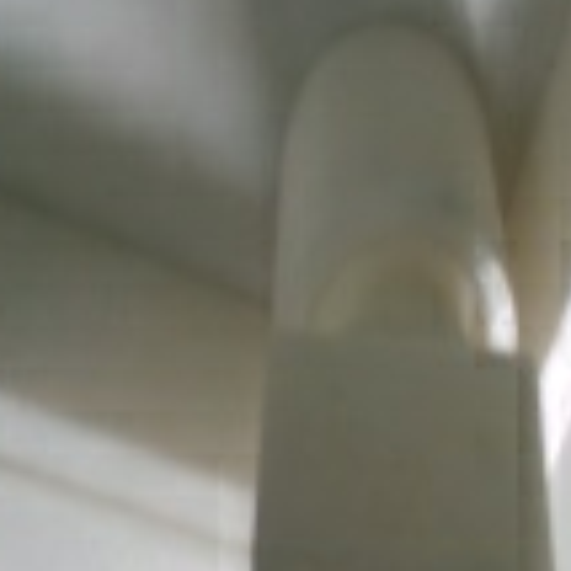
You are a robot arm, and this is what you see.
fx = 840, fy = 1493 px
Query: I want to know how far the panel at pixel x=18, y=253 is from the camera. I need it in centimetres. Number only.
Result: 12.8
Query: What's the camera depth reading for the leg at pixel x=408, y=466, in centimetres? Number only.
Result: 8.7
Query: Could you check if the point at x=173, y=344 is closer to the camera than 9.5 centimeters? Answer yes or no.
Result: no
Query: Can you tell how far the point at x=237, y=488 is from the camera, in centimetres? Number only.
Result: 12.0
Query: I want to know how far the point at x=514, y=184 is from the camera. I need it in centimetres. Number only.
Result: 12.8
